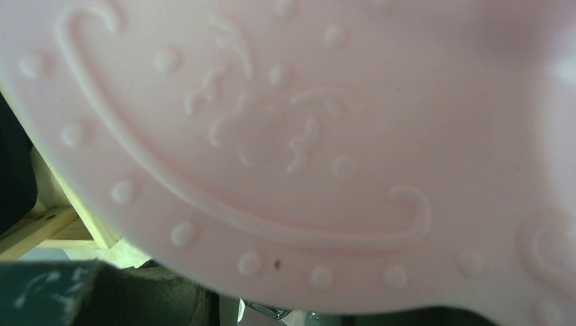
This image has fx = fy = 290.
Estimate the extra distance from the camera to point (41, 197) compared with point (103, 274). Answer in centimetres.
The depth offset of point (41, 197) relative to point (103, 274) is 37.3 cm.

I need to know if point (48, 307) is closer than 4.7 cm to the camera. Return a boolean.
True

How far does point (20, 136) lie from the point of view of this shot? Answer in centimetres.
Point (20, 136) lies at roughly 32.8 cm from the camera.

